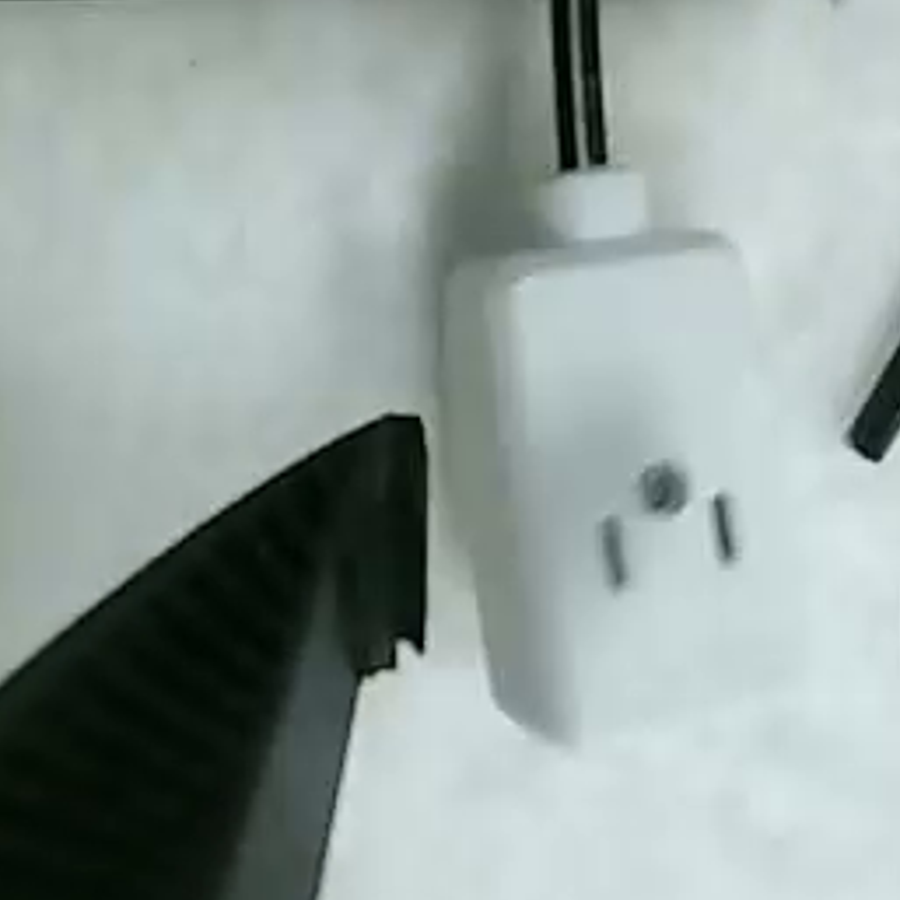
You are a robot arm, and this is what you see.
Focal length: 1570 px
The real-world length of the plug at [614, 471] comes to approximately 0.056 m.
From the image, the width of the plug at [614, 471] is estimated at 0.034 m.
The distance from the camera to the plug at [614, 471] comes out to 0.158 m.
